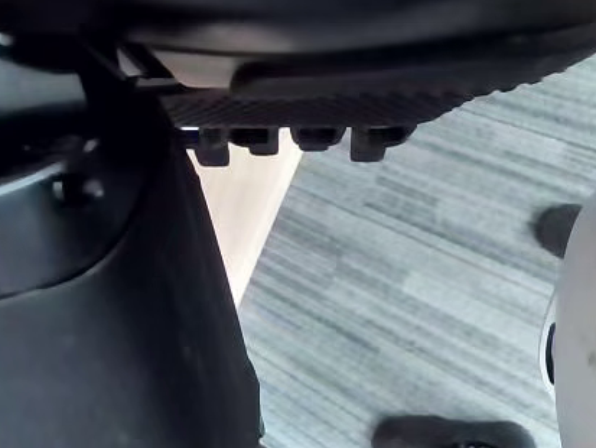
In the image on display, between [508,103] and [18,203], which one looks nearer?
[18,203]

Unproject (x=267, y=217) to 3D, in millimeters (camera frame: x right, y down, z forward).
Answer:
(-46, -10, 659)

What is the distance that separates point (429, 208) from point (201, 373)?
0.574m

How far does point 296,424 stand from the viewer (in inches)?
25.49

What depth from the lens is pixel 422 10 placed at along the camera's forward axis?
0.158ft

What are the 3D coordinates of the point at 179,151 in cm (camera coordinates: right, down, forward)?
(-1.8, -1.1, 6.7)

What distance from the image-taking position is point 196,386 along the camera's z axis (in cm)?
6.3

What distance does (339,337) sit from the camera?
0.634 meters

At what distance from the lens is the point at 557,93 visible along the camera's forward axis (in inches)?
21.93

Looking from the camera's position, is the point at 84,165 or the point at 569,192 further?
the point at 569,192

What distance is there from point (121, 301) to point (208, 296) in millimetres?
18

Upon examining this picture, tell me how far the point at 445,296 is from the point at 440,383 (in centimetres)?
11.4

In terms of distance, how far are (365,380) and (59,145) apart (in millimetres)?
629

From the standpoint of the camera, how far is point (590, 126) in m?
0.543

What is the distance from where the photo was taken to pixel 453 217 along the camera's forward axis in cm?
59.4

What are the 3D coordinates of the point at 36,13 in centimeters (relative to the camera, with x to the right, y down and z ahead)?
(-2.7, -2.2, 4.3)

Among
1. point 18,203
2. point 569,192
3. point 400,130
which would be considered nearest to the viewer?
point 18,203

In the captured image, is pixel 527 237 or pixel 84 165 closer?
pixel 84 165

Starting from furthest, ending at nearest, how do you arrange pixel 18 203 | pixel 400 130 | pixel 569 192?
pixel 569 192, pixel 400 130, pixel 18 203

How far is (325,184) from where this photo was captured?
0.650 m

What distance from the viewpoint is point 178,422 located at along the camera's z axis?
60mm

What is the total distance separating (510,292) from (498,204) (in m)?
0.111

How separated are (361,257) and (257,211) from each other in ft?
0.535
